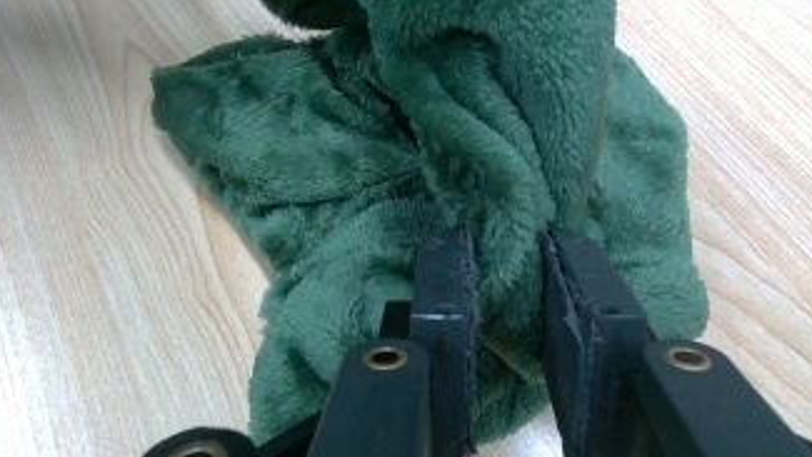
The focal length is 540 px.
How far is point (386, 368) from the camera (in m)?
0.069
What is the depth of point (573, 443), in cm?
7.9
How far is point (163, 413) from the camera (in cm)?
14.5
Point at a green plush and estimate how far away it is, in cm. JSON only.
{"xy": [465, 113], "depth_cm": 10.3}
